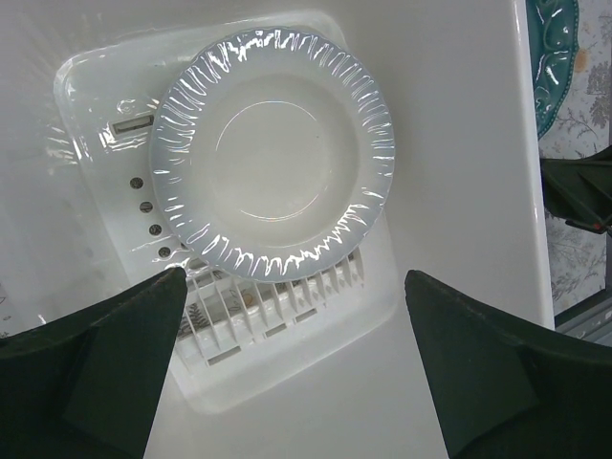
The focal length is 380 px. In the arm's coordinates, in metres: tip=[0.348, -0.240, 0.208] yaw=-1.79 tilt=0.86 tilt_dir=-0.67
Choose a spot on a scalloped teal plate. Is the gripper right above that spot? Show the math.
Scalloped teal plate: pixel (551, 18)
Where the gripper would land: (211, 235)
Gap right in the image ≈ 0.328 m
Gap up in the image ≈ 0.200 m
Image right, in the arm's axes = (cos(yaw), sin(yaw)) = (cos(-1.79), sin(-1.79)) = (-0.217, -0.976)
Image up, in the arm's axes = (-sin(yaw), cos(yaw)) = (0.976, -0.217)
Move = gap right × image right + gap up × image up = 0.328 × (-0.217, -0.976) + 0.200 × (0.976, -0.217) = (0.124, -0.364) m
Target = tip + move = (0.348, -0.240) + (0.124, -0.364) = (0.472, -0.604) m
Length of the move = √(0.124² + (-0.364)²) = 0.385 m
Lined up (within 0.02 m)? 0.385 ≥ 0.02, so no
